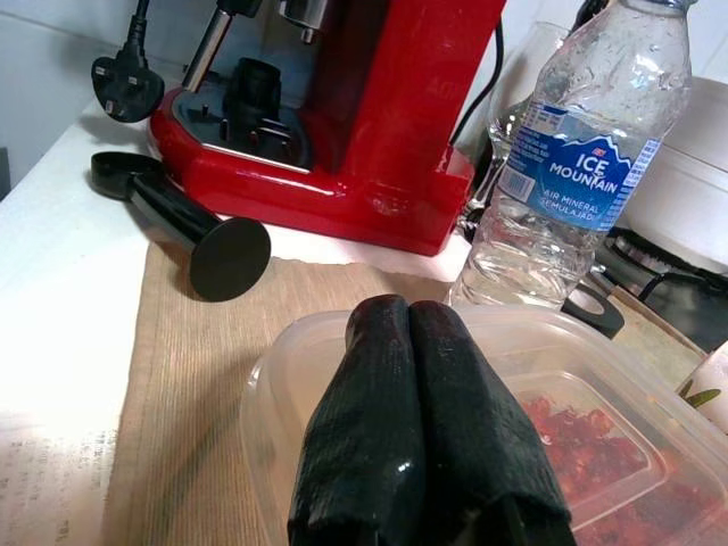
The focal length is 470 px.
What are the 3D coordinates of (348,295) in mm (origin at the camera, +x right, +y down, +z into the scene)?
(-13, 12, 291)

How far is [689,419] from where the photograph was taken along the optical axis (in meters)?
0.186

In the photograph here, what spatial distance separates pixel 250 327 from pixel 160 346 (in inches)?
1.75

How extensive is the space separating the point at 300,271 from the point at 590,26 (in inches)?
7.99

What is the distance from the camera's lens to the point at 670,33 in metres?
0.197

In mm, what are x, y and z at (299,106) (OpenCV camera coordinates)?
(-75, -182, 497)

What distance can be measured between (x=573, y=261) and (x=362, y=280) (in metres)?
0.133

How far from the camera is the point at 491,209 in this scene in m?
0.251

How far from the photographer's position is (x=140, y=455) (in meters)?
0.158

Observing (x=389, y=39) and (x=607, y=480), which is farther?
(x=389, y=39)

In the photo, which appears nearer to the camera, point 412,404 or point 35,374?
point 412,404

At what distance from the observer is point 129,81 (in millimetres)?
322

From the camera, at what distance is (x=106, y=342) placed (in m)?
0.195

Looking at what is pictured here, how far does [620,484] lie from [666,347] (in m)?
0.270

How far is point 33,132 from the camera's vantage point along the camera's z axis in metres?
0.460

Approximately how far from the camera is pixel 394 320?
8.8 cm

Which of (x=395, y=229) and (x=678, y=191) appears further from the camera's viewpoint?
(x=678, y=191)
